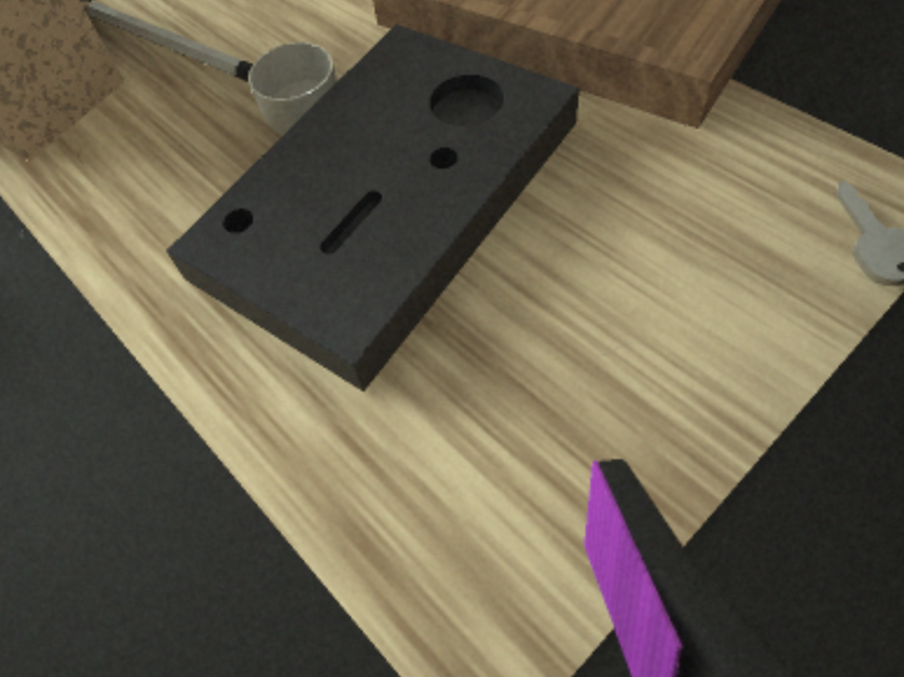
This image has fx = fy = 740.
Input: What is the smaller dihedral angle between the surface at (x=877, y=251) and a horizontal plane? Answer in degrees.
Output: 1 degree
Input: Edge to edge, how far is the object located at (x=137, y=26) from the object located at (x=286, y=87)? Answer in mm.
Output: 8 millimetres
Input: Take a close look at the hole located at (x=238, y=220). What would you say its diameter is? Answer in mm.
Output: 11 millimetres
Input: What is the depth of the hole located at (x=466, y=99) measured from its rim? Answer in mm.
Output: 7 millimetres
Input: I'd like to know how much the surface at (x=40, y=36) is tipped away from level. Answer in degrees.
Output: 90 degrees
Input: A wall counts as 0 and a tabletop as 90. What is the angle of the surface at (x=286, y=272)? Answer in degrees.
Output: 90 degrees
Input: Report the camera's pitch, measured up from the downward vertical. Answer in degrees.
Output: 30 degrees
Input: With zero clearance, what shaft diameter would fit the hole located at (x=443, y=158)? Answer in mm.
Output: 11 millimetres
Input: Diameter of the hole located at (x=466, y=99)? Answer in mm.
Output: 28 millimetres
